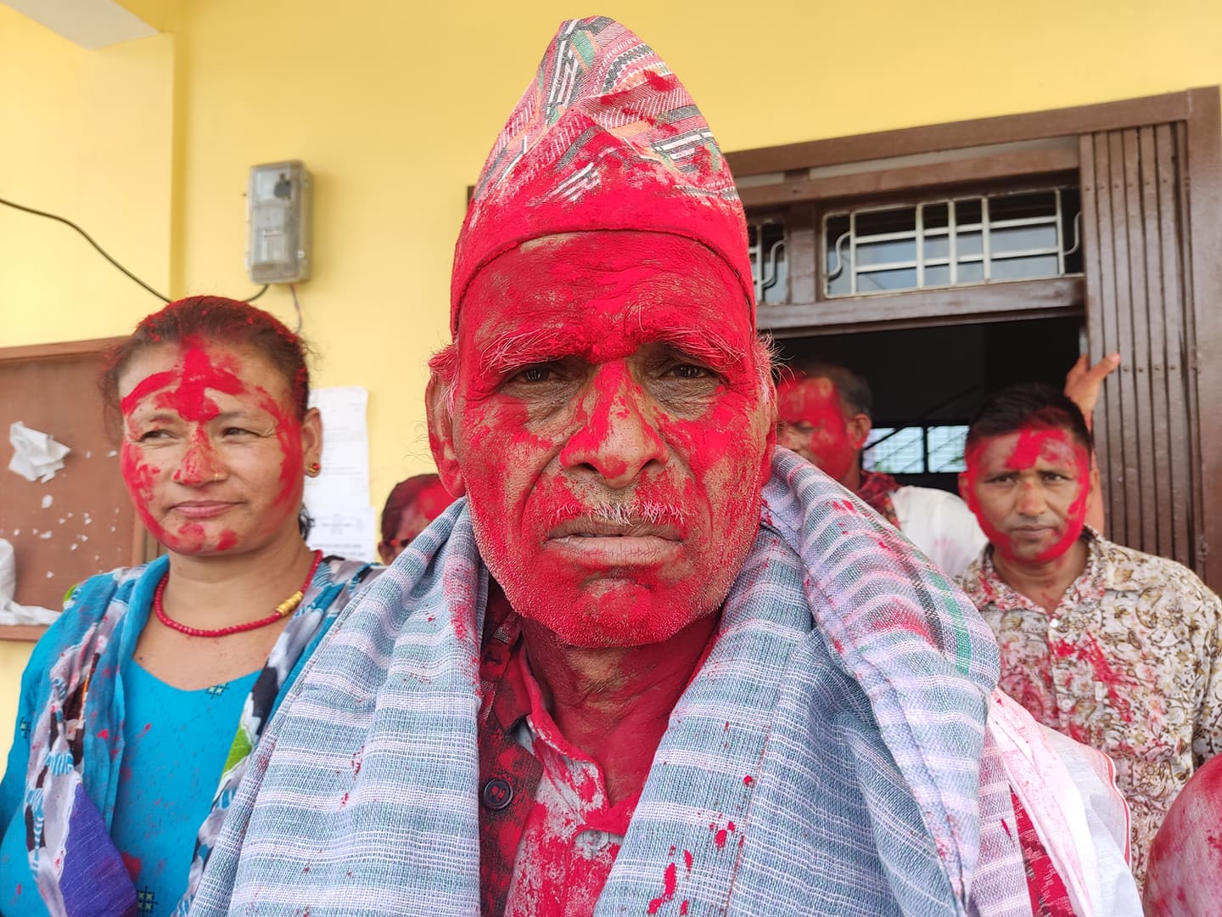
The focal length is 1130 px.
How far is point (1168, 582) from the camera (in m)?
1.18
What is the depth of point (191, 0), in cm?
183.5
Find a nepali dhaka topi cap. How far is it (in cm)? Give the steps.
Pixel: (602, 158)
Opposite edges: (479, 180), (714, 141)
Span in pixels = √((714 − 479)² + (180 − 141)²) = 238 px
Actual span ≈ 14.0 cm
Depth = focal length × actual span ÷ span in pixels = 1130 × 14.0 ÷ 238 = 66.5 cm
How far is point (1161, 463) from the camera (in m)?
1.32
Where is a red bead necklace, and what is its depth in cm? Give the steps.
Pixel: (233, 627)
Opposite edges: (157, 619), (305, 597)
Span in pixels = √((305 − 157)² + (619 − 597)²) = 150 px
Actual span ≈ 12.0 cm
Depth = focal length × actual span ÷ span in pixels = 1130 × 12.0 ÷ 150 = 90.4 cm
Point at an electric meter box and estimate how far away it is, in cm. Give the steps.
Pixel: (279, 222)
Opposite edges: (277, 283), (281, 163)
Span in pixels = √((281 − 277)² + (283 − 163)²) = 120 px
Actual span ≈ 18.1 cm
Depth = focal length × actual span ÷ span in pixels = 1130 × 18.1 ÷ 120 = 170.4 cm
